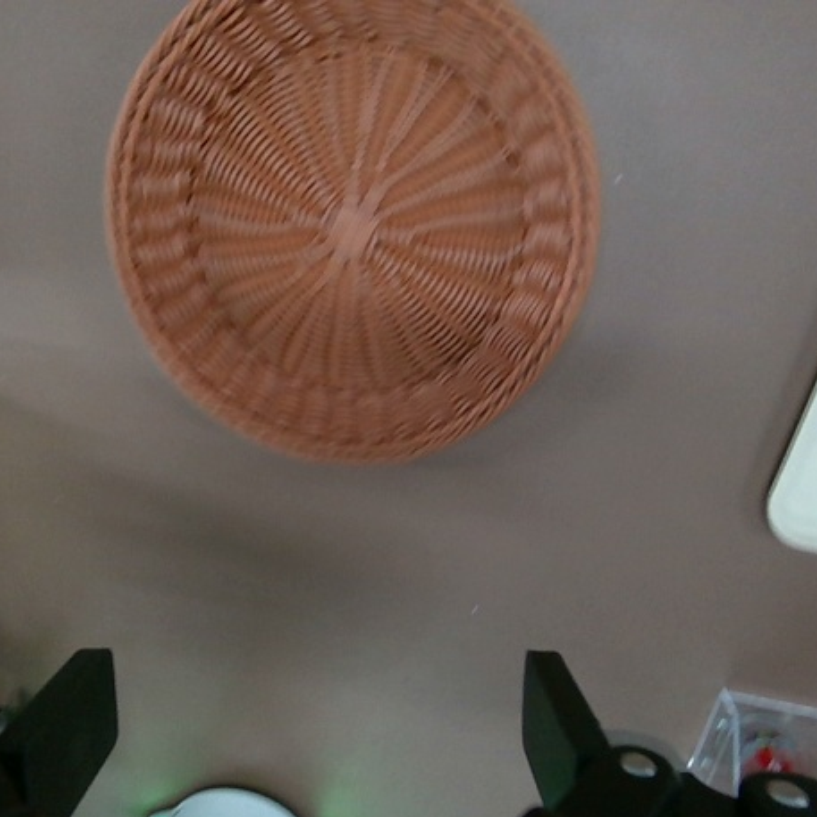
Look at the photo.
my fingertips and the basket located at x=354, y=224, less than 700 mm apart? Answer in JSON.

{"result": true}

